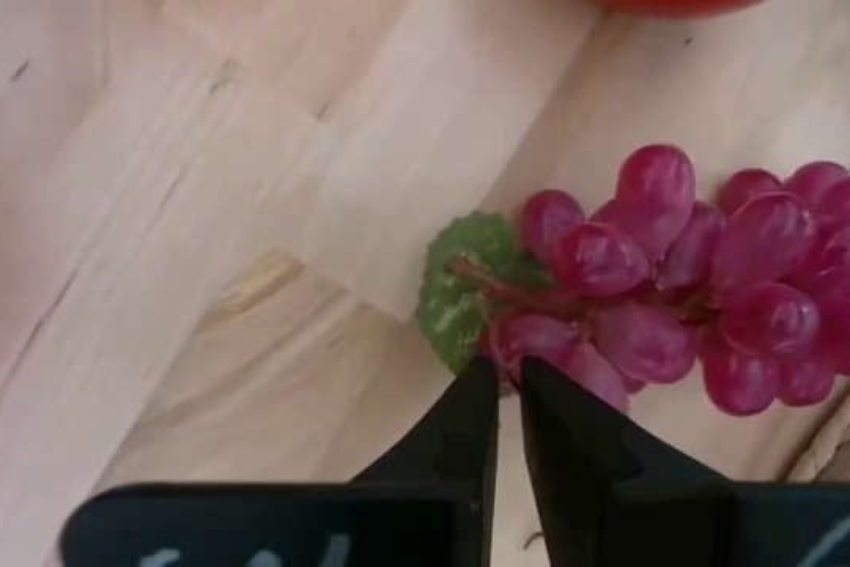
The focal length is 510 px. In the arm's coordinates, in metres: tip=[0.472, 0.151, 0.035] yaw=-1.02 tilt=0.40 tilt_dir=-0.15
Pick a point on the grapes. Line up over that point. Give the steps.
Grapes: at (721, 284)
Spot straight below the gripper: (466, 342)
Gap right in the image ≈ 0.044 m
Gap up in the image ≈ 0.019 m
Image right, in the arm's axes = (cos(yaw), sin(yaw)) = (cos(-1.02), sin(-1.02)) = (0.523, -0.852)
Image up, in the arm's axes = (-sin(yaw), cos(yaw)) = (0.852, 0.523)
Move = gap right × image right + gap up × image up = 0.044 × (0.523, -0.852) + 0.019 × (0.852, 0.523) = (0.039, -0.028) m
Goal = tip + move = (0.472, 0.151) + (0.039, -0.028) = (0.511, 0.123) m
Length of the move = √(0.039² + (-0.028)²) = 0.048 m
Lined up to begin with (within 0.02 m)? 0.048 ≥ 0.02, so no
